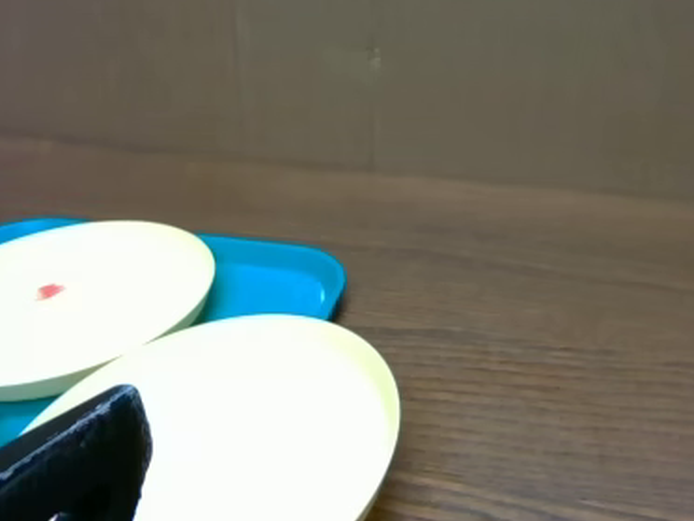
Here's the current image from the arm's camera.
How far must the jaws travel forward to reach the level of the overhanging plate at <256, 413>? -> About 18 cm along the axis.
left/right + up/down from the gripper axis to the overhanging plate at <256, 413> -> It's 10 cm left and 17 cm down in the gripper's frame.
